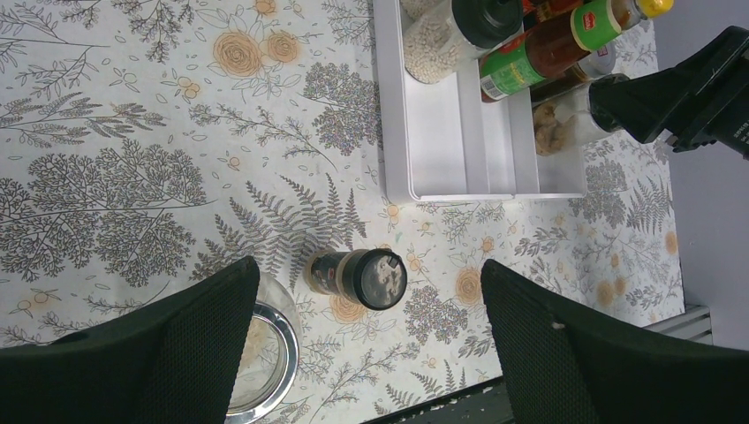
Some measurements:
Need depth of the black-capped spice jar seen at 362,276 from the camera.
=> 245 millimeters
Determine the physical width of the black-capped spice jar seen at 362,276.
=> 34 millimeters
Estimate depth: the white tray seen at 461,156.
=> 428 millimeters
